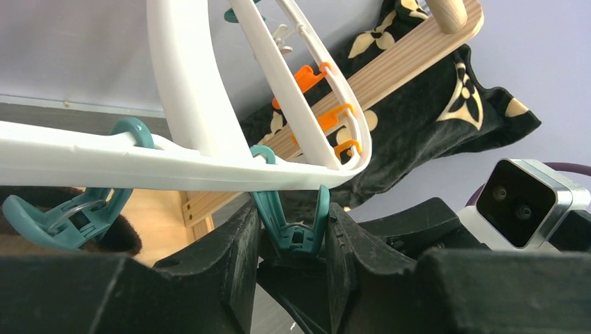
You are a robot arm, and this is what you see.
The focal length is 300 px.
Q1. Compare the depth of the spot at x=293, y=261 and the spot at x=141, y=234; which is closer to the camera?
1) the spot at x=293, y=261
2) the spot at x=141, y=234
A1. 1)

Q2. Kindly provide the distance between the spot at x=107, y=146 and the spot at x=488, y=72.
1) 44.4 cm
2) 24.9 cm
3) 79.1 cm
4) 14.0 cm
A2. 3)

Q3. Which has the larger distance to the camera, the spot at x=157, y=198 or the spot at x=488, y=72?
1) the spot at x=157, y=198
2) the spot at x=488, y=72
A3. 2)

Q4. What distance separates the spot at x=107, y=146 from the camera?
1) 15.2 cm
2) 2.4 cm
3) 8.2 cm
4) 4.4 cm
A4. 3)

